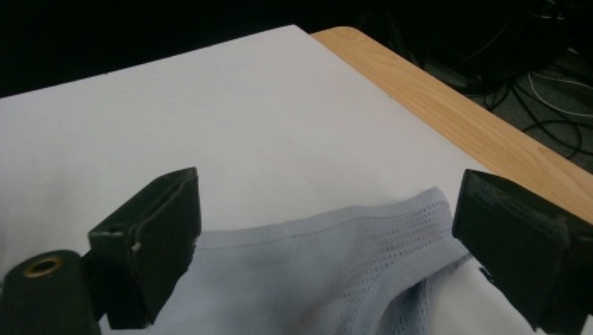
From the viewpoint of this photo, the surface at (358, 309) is 14.7 cm away.
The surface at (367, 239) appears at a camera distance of 16.5 cm.
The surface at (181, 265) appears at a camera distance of 7.6 cm.
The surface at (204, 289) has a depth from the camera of 14.9 cm.
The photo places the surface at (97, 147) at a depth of 26.8 cm.
